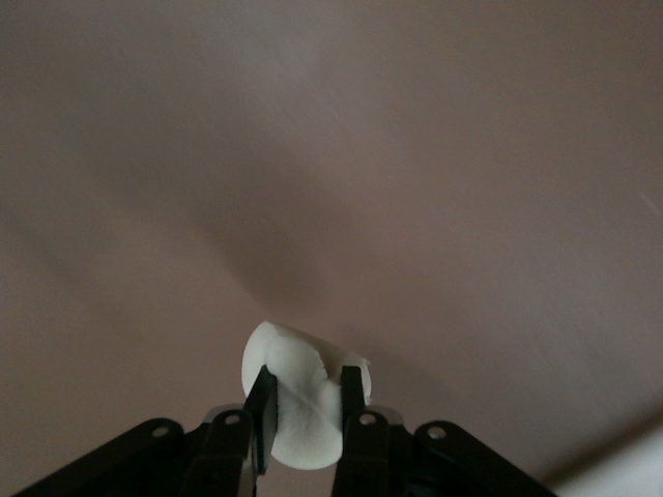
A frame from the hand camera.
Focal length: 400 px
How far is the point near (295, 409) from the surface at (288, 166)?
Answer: Roughly 15.2 cm.
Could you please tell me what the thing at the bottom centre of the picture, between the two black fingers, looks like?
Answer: It is a rounded, soft-looking white object with a crease in it.
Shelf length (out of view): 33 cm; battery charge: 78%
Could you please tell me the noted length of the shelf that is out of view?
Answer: The shelf's noted length is 33 cm.
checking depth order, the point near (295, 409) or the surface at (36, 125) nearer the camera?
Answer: It looks like the point near (295, 409) is nearer.
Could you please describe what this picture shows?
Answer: A black two-fingered gripper is holding a soft-looking, off-white object above a plain brownish surface with faint shadows on it.
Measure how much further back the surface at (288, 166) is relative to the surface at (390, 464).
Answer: The surface at (288, 166) sits 14.6 cm further back.
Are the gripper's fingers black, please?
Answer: Yes, they are black.
